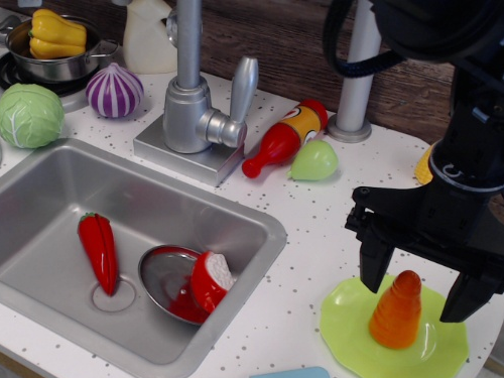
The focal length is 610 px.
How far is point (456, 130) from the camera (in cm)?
28.8
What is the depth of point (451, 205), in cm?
31.1
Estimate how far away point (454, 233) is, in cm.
32.2
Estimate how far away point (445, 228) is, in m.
0.323
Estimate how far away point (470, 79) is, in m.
0.283
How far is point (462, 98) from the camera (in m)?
0.277
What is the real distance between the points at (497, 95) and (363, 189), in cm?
9.1
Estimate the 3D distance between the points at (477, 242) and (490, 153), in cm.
6.6
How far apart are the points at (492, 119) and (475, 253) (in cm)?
10.0
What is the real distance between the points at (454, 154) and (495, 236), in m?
0.063
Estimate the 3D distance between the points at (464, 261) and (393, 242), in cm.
3.9
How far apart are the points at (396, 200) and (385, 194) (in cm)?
0.7
